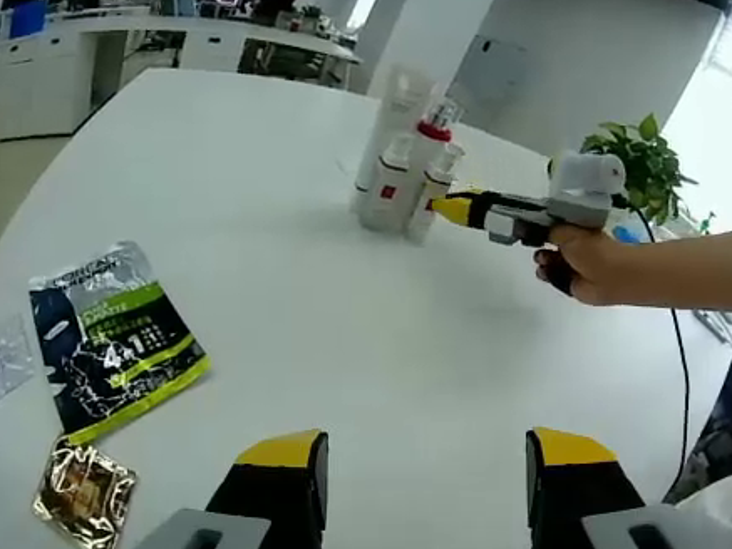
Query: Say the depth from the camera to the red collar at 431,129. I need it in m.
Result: 0.366 metres
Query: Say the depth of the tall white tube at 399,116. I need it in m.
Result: 0.352 metres
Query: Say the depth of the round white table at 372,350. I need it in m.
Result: 0.271 metres
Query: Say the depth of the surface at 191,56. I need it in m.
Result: 1.641 metres
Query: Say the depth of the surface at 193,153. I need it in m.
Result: 0.421 metres
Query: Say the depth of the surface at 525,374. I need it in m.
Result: 0.298 metres
